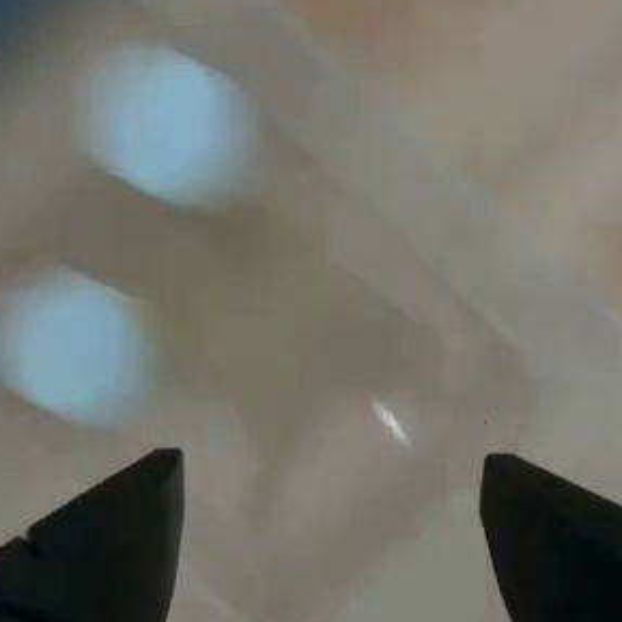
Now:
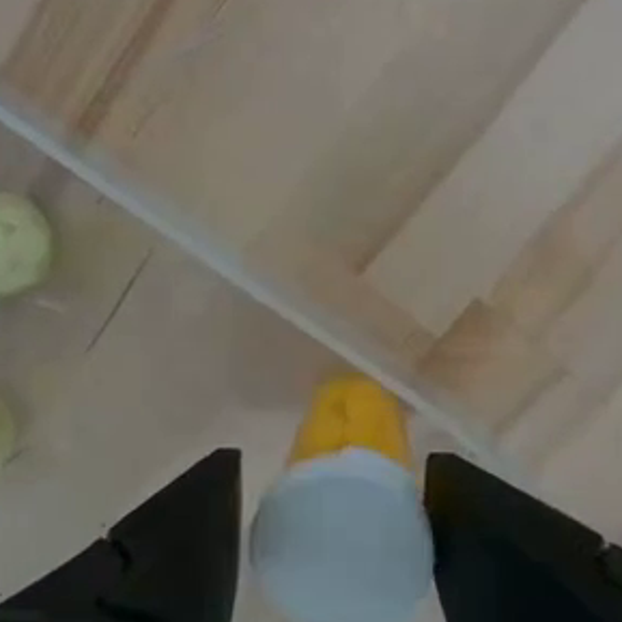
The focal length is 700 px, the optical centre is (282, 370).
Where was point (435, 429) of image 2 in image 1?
[529, 371]
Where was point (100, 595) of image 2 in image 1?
on the gripper
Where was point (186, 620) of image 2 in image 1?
on the gripper
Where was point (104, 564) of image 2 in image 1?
on the gripper
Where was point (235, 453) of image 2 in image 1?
on the gripper
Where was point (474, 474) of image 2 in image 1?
on the gripper
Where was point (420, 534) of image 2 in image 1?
moved
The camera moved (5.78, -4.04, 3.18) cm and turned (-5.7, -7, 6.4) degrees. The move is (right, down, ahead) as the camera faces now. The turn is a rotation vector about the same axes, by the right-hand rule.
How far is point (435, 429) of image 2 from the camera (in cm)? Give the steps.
Same point in image 1: (529, 371)
Lens distortion: small
Corrected for the turn = (529, 371) rotated by (5.7, 7, -6.4) degrees = (627, 265)
Shift in x = 627 − 435 = 192 px
Pixels from centre = 627 − 282 = 345 px
Depth = (focal length × move right − pixels from centre × move ahead) ÷ shift = (700 × 5.78 − 345 × 3.18) ÷ 192 = (4046 − 1097.1) ÷ 192 = 2948.9 ÷ 192 = 15.4 cm
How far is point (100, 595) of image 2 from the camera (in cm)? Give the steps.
Same point in image 1: it moves with the camera, so can't triangulate
Depth by eye ≈ 6.3 cm
